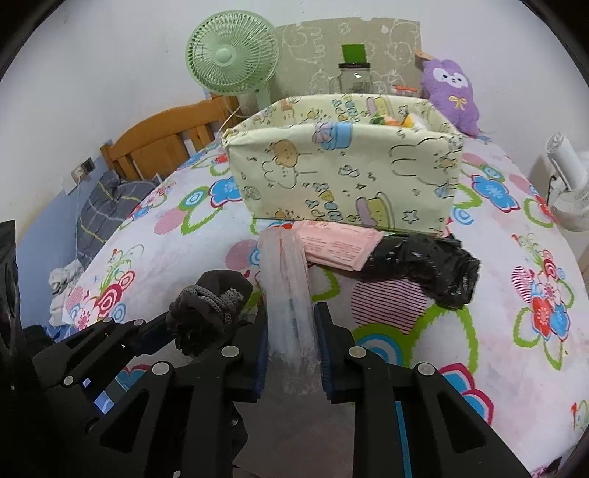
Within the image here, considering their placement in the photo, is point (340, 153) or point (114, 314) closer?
point (340, 153)

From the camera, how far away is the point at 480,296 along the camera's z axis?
0.433 feet

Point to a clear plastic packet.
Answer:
(287,287)

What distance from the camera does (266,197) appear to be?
8.11 inches

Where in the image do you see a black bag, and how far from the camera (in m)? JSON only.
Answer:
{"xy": [431, 268], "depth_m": 0.129}

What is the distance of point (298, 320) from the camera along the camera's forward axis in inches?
3.92

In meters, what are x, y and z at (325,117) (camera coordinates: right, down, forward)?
(0.044, -0.177, 0.260)

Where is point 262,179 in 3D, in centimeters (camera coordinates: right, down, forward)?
(-2.6, -6.4, 19.0)

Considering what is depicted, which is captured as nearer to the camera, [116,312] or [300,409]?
[300,409]

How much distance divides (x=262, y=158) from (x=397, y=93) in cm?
45.6

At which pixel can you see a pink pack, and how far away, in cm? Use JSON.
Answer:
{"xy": [339, 245], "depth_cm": 16.5}

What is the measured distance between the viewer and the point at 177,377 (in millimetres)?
63

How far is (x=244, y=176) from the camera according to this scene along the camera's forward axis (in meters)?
0.193

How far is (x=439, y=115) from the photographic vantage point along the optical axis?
14.9 centimetres

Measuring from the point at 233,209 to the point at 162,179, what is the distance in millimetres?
899

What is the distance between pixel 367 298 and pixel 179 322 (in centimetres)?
12.7

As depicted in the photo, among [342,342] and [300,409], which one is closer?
[342,342]

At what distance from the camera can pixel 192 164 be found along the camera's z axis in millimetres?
430

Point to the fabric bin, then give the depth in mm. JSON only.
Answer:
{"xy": [342, 177], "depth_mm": 167}

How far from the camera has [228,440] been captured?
0.144ft

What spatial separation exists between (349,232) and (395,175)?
0.057m
